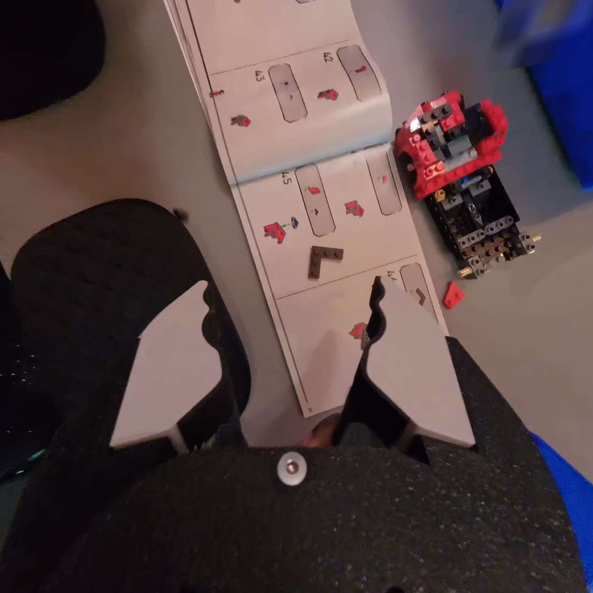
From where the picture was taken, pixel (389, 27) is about 0.19 m away.
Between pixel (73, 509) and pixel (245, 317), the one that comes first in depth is pixel (73, 509).
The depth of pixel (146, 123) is 0.19 m.
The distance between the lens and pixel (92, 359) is 0.17 m.
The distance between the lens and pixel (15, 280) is 0.17 m.
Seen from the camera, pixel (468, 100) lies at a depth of 0.20 m.
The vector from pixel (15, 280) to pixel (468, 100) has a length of 0.35 m.
